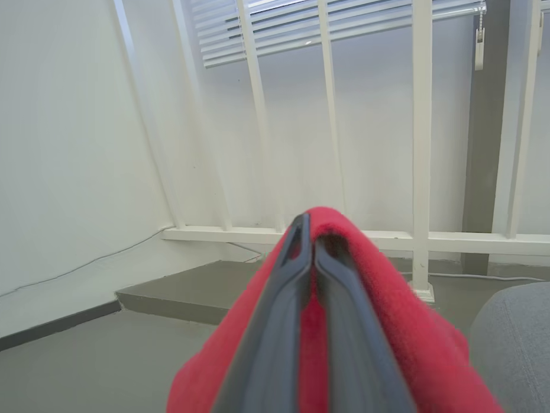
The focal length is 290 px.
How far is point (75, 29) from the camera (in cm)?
78.8
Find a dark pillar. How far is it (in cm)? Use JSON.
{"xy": [484, 164], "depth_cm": 80.8}
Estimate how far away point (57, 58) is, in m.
0.79
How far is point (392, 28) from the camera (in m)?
0.71
